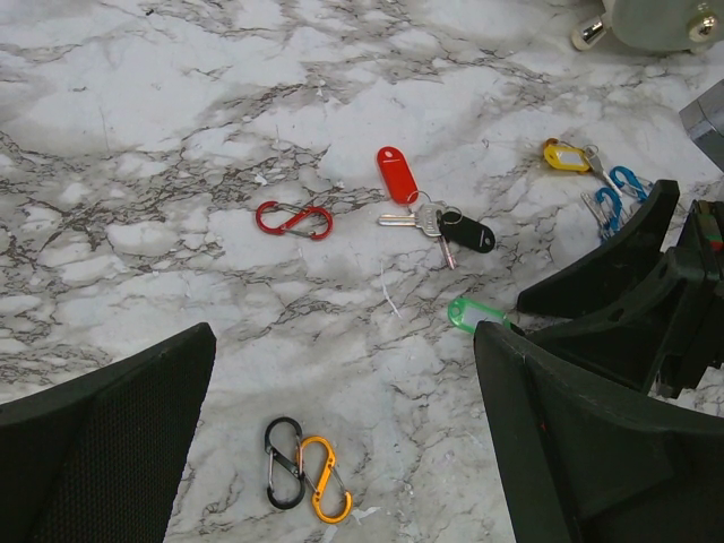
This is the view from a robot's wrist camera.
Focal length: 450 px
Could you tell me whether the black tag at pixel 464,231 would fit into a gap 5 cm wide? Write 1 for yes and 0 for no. 1
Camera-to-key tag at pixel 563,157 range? around 36.4 cm
